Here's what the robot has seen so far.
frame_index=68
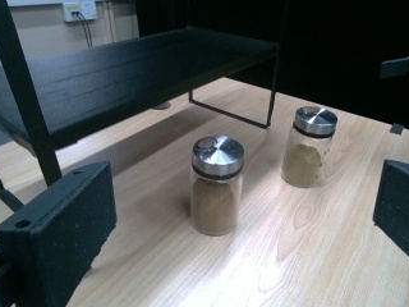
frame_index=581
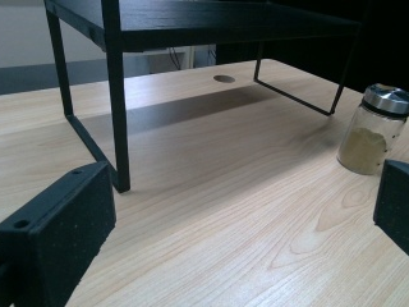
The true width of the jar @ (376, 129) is 7.4 cm.
